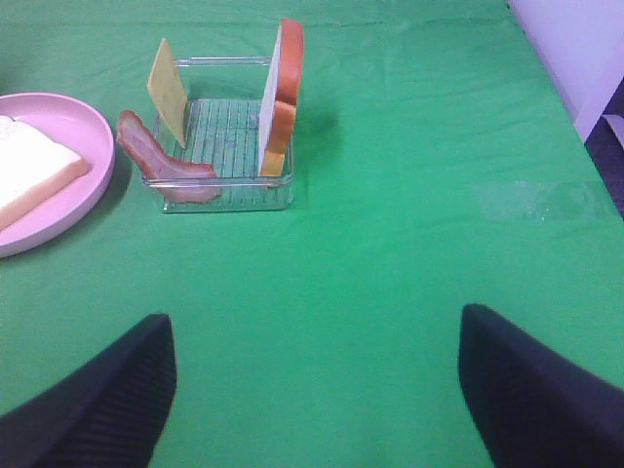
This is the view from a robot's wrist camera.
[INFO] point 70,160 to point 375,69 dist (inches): 14
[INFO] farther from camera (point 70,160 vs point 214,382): point 70,160
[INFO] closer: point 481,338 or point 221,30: point 481,338
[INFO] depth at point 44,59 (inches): 24
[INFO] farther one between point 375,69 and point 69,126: point 375,69
